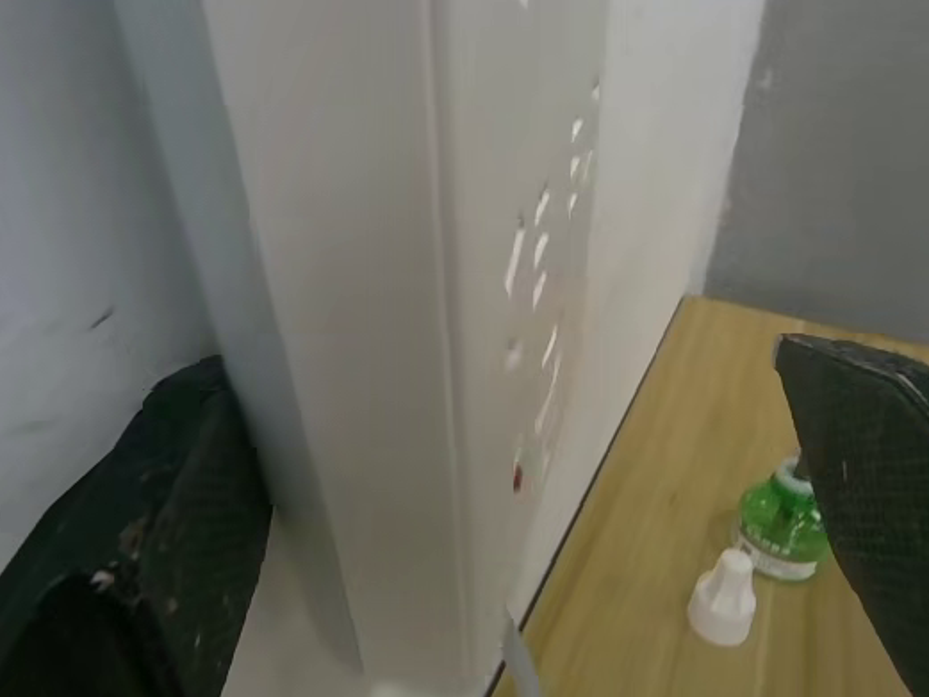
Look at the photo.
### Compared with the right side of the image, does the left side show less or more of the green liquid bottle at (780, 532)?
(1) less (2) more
1

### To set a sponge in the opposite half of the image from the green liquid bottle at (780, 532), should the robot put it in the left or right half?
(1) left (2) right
1

